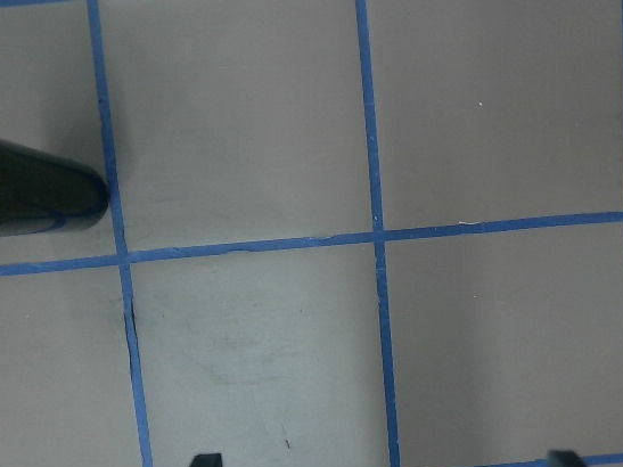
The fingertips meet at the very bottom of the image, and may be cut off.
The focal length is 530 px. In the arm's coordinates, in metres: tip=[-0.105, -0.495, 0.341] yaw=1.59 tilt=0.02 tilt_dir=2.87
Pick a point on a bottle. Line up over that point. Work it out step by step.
Bottle: pixel (30, 190)
Going straight down, the gripper lands at: (351, 304)
Gap right in the image ≈ -0.229 m
Gap up in the image ≈ 0.101 m
Image right, in the arm's axes = (cos(yaw), sin(yaw)) = (cos(1.59), sin(1.59)) = (-0.019, 1.000)
Image up, in the arm's axes = (-sin(yaw), cos(yaw)) = (-1.000, -0.019)
Move = gap right · image right + gap up · image up = -0.229 · (-0.019, 1.000) + 0.101 · (-1.000, -0.019) = (-0.097, -0.231) m
Target = tip + move = (-0.105, -0.495) + (-0.097, -0.231) = (-0.202, -0.726) m
Length of the move = √((-0.097)² + (-0.231)²) = 0.251 m
Lined up before the move (within 0.02 m)? 0.251 ≥ 0.02, so no
